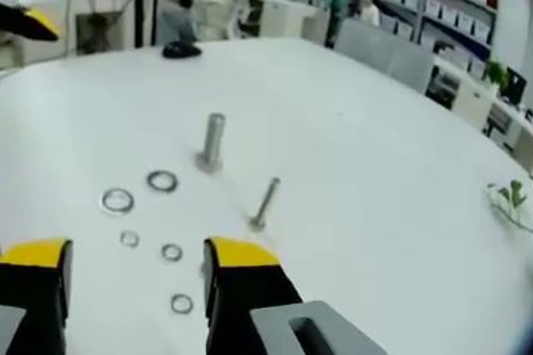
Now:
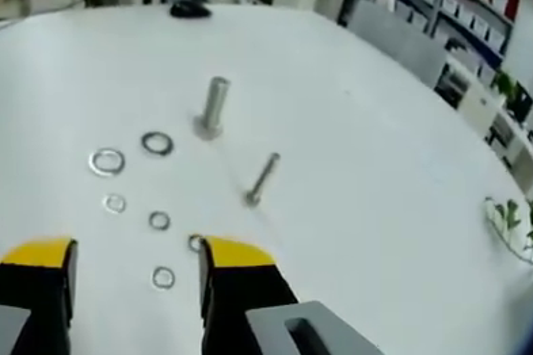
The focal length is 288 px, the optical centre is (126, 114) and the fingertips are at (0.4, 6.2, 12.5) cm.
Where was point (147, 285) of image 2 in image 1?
[166, 311]
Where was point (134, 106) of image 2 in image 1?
[136, 147]
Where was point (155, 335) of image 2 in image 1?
out of view
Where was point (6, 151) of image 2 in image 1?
[17, 196]
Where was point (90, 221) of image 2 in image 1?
[105, 257]
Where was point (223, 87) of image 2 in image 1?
[220, 122]
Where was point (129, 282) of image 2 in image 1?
[147, 310]
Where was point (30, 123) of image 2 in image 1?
[38, 169]
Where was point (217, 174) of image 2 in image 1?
[221, 203]
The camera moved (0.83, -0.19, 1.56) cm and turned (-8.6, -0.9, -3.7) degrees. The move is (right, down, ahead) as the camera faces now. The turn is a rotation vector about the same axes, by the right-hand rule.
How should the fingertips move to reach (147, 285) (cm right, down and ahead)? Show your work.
In image 1: (166, 311)
Lens distortion: too large to triangulate
Estimated depth ~ 17.9 cm
Right of the camera ~ 1.5 cm
Down from the camera ~ 12.2 cm
From the fingertips = (right, down, depth) - fingertips = (1.5, 12.2, 17.9) - (0.4, 6.2, 12.5) = (1.1, 6.0, 5.4) cm
Between the fingers? no
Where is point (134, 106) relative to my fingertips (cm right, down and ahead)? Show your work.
In image 1: (136, 147)
Lens distortion: small
With the camera's turn undone = (136, 147) rotated by (8.6, 0.9, 3.7) degrees = (140, 104)
Disparity in x = 140 - 134 = 6 px, too small to triangulate
Estimated depth ~ 34.7 cm
Right of the camera = (x - centre x) * depth / focal length = (134 - 126) * 34.7 / 288 = 1.0 cm
Down from the camera = (y - centre y) * depth / focal length = (106 - 114) * 34.7 / 288 = -1.0 cm
From the fingertips = (right, down, depth) - fingertips = (1.0, -1.0, 34.7) - (0.4, 6.2, 12.5) = (0.6, -7.2, 22.2) cm
Between the fingers? no
